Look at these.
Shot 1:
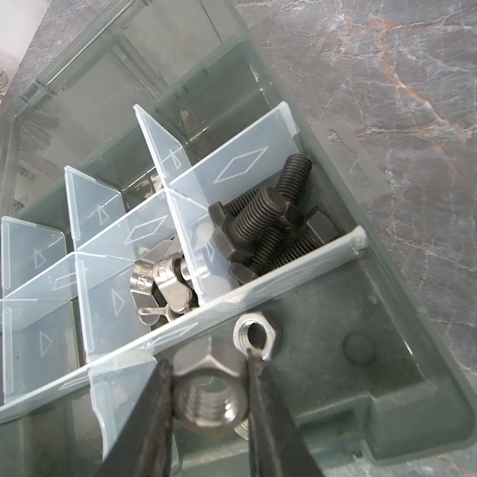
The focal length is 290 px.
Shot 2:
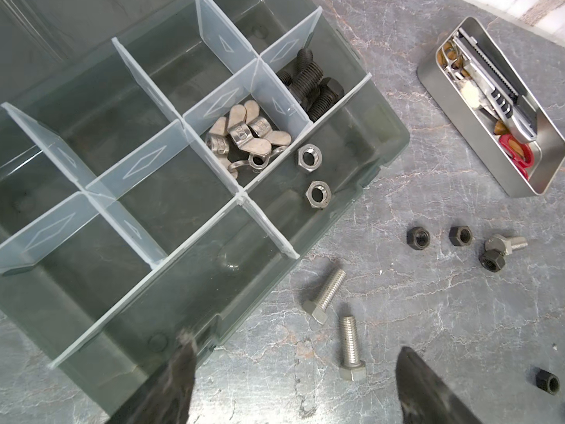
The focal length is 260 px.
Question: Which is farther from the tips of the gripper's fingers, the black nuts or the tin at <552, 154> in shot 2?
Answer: tin

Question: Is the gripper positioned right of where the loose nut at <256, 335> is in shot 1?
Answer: No

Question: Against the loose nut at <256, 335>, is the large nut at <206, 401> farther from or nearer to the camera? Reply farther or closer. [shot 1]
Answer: closer

